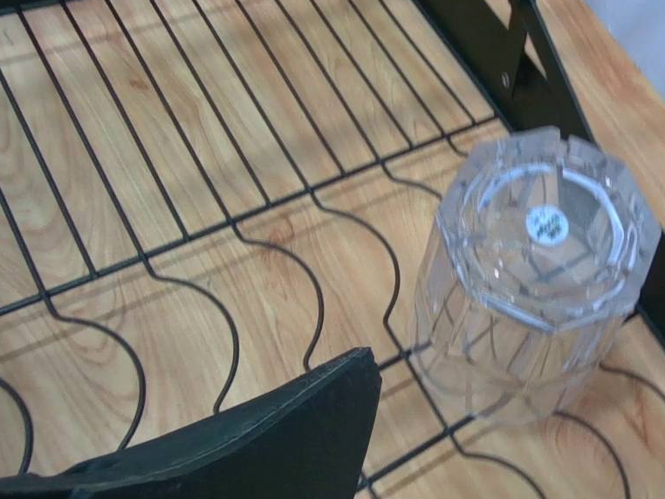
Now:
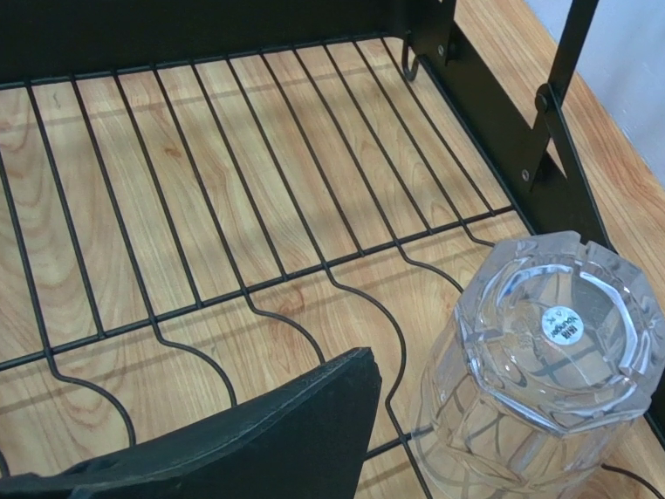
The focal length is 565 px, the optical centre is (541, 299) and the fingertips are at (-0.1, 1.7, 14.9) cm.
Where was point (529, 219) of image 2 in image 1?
[513, 126]
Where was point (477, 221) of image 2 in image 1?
[461, 133]
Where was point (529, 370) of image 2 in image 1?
[518, 272]
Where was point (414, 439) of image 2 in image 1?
[414, 354]
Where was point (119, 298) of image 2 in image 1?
[107, 239]
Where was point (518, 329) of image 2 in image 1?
[502, 231]
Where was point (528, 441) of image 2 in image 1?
[524, 345]
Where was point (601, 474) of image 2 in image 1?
[601, 376]
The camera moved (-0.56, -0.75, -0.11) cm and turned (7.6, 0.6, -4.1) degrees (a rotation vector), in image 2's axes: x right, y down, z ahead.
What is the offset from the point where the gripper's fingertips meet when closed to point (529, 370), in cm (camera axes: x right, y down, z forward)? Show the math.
Match in image 1: (518, 272)
Lens distortion: small
With the camera's turn undone = (518, 272) rotated by (-7.6, -0.6, 4.1) degrees = (511, 345)
Disparity in y = 345 - 370 = -25 px
Pixels from centre = 345 - 299 = 46 px
Depth = (focal length × move down - pixels from centre × move ahead) / disparity = (565 × (-0.75) - 46 × (-0.11)) / (-25) = (-423.75 - (-5.06)) / (-25) = -418.69 / (-25) = 16.7 cm
Right of the camera = (x - centre x) × depth / focal length = (529 - 541) × 16.7 / 565 = -0.4 cm
Down from the camera = (y - centre y) × depth / focal length = (370 - 299) × 16.7 / 565 = 2.1 cm
From the fingertips = (right, down, depth) - fingertips = (-0.4, 2.1, 16.7) - (-0.1, 1.7, 14.9) = (-0.3, 0.4, 1.8) cm
If I closed now, would that point be between the fingertips? maybe
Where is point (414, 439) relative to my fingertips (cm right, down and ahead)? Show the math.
Match in image 1: (414, 354)
Lens distortion: small
With the camera's turn undone = (414, 354) rotated by (-7.6, -0.6, 4.1) degrees = (399, 422)
Disparity in y = 422 - 439 = -17 px
Pixels from centre = 422 - 299 = 123 px
Depth = (focal length × move down - pixels from centre × move ahead) / disparity = (565 × (-0.75) - 123 × (-0.11)) / (-17) = (-423.75 - (-13.53)) / (-17) = -410.22 / (-17) = 24.1 cm
Right of the camera = (x - centre x) × depth / focal length = (414 - 541) × 24.1 / 565 = -5.4 cm
Down from the camera = (y - centre y) × depth / focal length = (439 - 299) × 24.1 / 565 = 6.0 cm
From the fingertips = (right, down, depth) - fingertips = (-5.4, 6.0, 24.1) - (-0.1, 1.7, 14.9) = (-5.3, 4.3, 9.2) cm
If I closed now, would that point be between the fingertips? no
